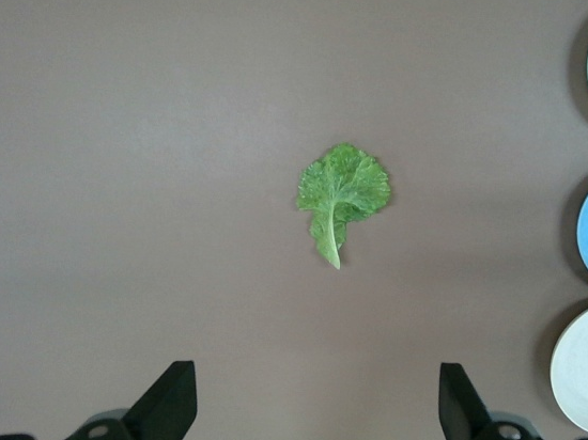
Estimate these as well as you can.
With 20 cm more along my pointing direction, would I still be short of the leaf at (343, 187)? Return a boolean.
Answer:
true
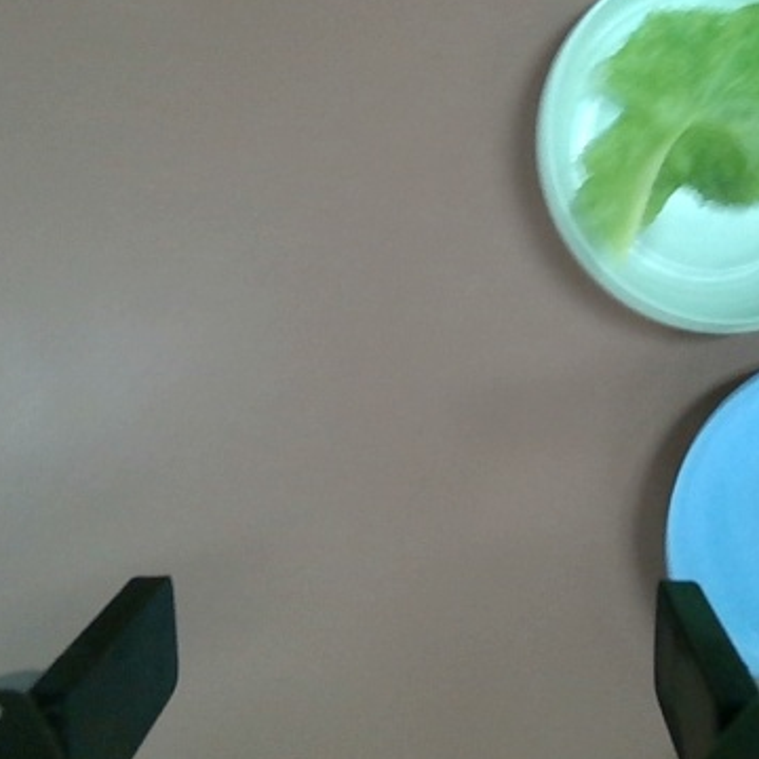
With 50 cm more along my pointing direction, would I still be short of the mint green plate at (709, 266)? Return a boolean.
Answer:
false
